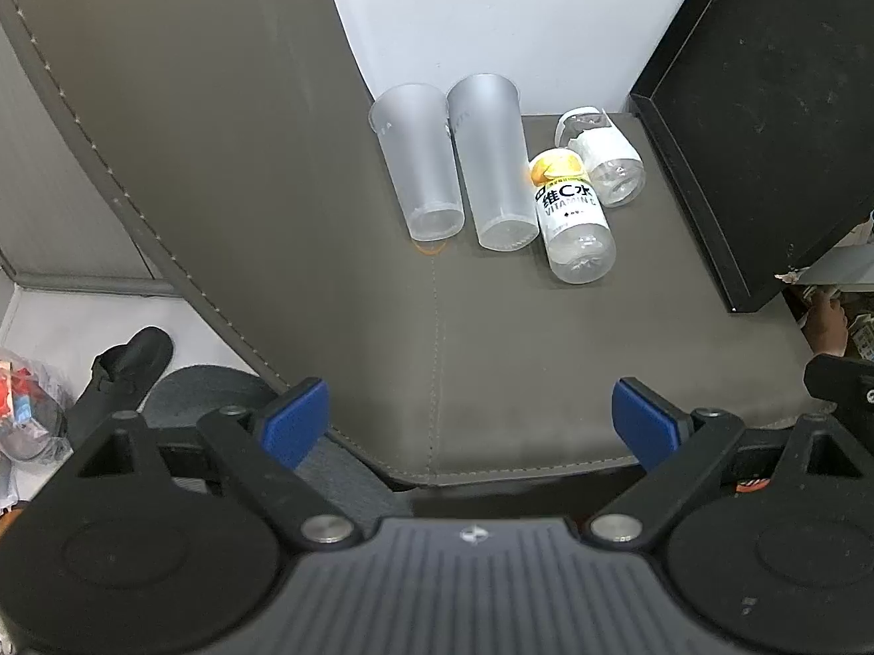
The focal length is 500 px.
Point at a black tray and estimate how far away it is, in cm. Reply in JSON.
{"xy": [810, 89], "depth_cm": 37.1}
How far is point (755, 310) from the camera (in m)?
0.431
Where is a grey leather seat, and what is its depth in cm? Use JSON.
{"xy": [544, 355], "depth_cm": 39.4}
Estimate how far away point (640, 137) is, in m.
0.572
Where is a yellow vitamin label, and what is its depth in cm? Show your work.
Location: (571, 216)
Edges: (535, 198), (591, 185)
Span in pixels = √((591 − 535)² + (198 − 185)²) = 57 px
Actual span ≈ 5.2 cm
Depth = focal length × actual span / span in pixels = 500 × 5.2 / 57 = 45.6 cm
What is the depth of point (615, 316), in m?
0.423
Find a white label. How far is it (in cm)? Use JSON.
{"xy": [604, 156], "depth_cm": 46.8}
